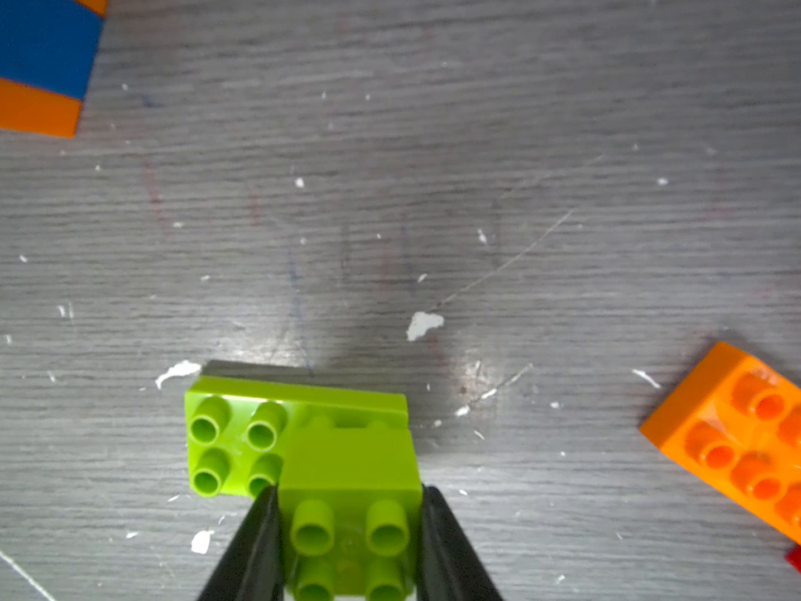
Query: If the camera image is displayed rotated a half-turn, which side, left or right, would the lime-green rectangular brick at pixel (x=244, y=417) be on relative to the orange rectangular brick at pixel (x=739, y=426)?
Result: right
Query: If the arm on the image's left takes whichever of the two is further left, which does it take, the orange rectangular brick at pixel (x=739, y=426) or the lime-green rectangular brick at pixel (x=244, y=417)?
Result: the lime-green rectangular brick
